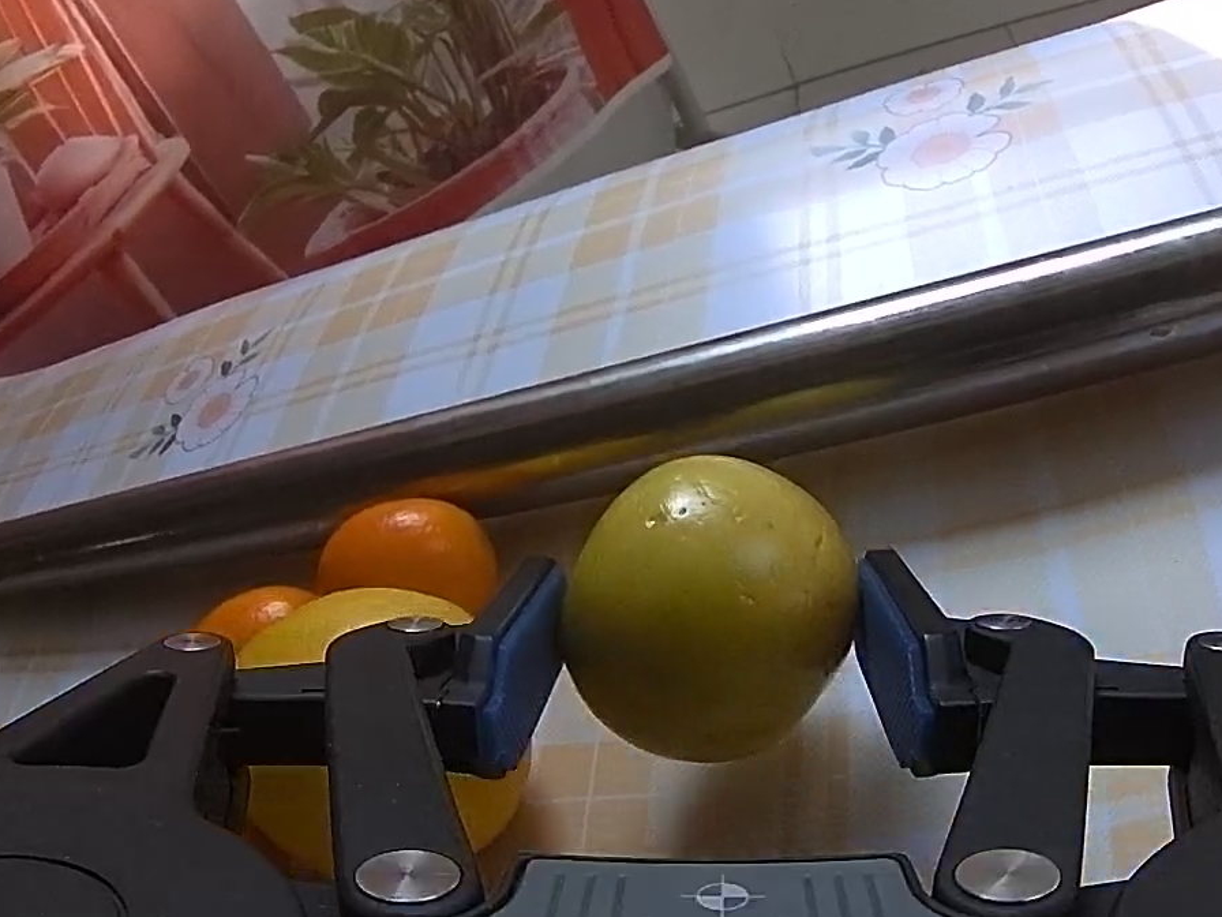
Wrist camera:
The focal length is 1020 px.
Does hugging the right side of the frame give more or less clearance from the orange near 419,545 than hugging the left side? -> More.
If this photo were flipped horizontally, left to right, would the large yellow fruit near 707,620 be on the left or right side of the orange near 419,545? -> Left.
